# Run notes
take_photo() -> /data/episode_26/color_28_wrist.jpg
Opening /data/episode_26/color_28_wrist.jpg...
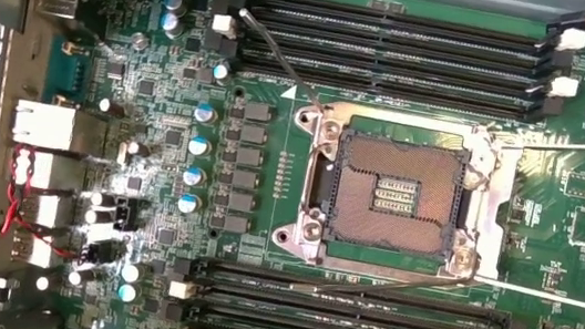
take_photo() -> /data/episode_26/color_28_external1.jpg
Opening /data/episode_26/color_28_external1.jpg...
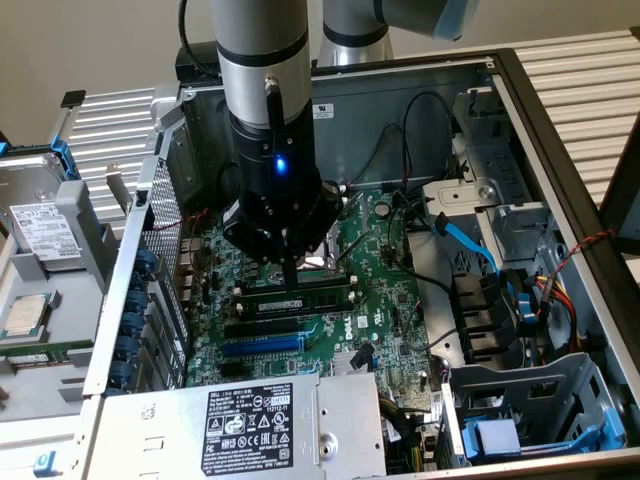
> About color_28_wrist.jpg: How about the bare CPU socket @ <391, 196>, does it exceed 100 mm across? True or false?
false
